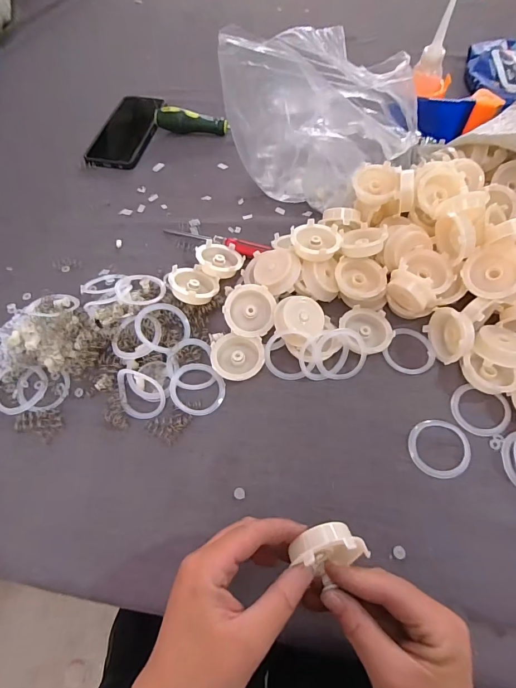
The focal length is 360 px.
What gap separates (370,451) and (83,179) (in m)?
0.526

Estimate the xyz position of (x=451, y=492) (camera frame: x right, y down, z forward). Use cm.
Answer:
(16.9, 13.0, 31.7)

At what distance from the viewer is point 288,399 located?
1.184ft

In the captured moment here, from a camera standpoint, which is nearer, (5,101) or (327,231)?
(327,231)

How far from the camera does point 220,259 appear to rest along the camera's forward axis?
1.387 ft

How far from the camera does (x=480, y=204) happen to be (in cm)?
36.7

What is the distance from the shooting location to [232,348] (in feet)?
1.258

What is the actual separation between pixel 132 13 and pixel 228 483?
3.291 ft

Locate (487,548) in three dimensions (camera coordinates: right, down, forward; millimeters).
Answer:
(189, 168, 299)

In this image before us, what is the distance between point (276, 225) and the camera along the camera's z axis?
1.566ft

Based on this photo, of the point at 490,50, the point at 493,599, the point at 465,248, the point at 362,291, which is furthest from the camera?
the point at 490,50

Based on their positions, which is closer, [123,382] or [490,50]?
[123,382]

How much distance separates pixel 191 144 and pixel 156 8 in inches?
20.72

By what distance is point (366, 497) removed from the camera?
1.036 feet

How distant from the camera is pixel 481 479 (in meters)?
0.320

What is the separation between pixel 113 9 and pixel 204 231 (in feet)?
2.388

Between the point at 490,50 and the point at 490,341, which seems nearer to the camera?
the point at 490,341

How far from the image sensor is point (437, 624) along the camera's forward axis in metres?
0.205

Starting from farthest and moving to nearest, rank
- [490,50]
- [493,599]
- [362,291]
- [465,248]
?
[490,50]
[362,291]
[465,248]
[493,599]

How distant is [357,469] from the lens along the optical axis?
327 mm

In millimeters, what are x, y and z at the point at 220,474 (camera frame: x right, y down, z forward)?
(-34, 118, 329)

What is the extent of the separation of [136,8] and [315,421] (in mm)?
996

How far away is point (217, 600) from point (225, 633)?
1.5 centimetres
